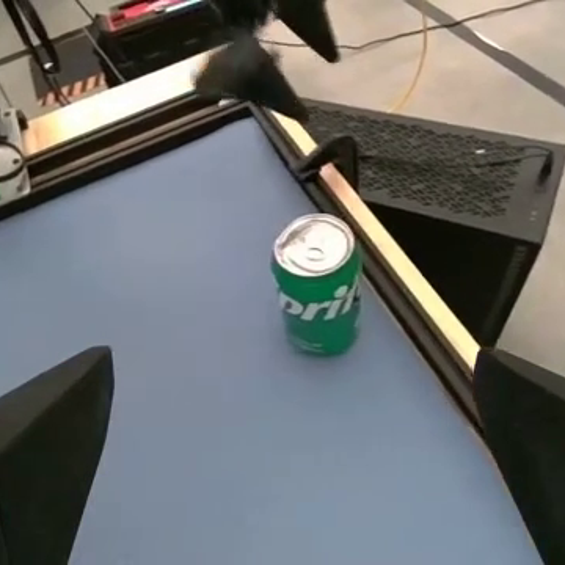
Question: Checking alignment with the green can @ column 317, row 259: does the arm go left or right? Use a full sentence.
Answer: Relative to the gripper, the green can @ column 317, row 259 is on the right.

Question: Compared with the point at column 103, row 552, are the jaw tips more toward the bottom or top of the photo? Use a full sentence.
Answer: The jaw tips are nearer the top of the photo than the point at column 103, row 552.

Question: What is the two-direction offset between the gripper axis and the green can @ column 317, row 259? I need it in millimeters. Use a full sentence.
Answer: To center the green can @ column 317, row 259 on the tool axis, the gripper moves 34 mm to the right and 49 mm down.

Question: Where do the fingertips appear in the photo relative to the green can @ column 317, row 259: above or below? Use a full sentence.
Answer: The fingertips appear below the green can @ column 317, row 259 in the photo.

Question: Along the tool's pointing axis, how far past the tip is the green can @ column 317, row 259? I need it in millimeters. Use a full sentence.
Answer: The forward distance from the fingertips along the tool axis to the green can @ column 317, row 259 is 235 mm.

